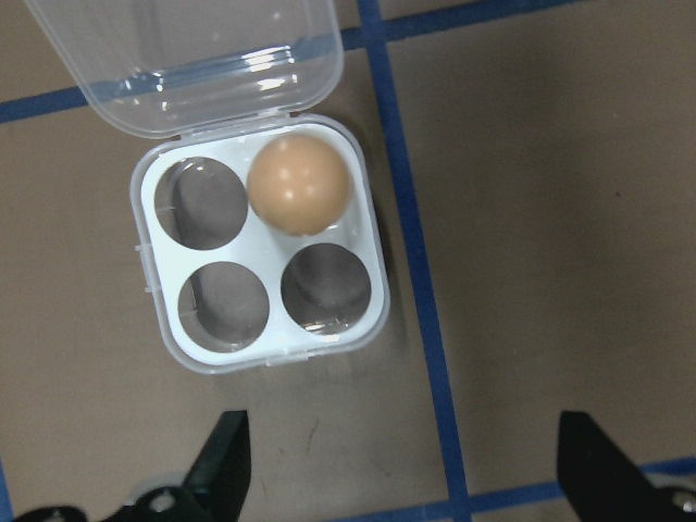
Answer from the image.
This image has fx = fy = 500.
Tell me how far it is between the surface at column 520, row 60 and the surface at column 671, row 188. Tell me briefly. About 93mm.
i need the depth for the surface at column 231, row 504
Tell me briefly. Estimated at 124mm.
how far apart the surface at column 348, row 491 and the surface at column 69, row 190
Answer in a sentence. They're about 193mm apart.
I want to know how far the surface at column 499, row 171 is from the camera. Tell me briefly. Close to 233mm.
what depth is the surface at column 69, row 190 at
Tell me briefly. Close to 231mm.
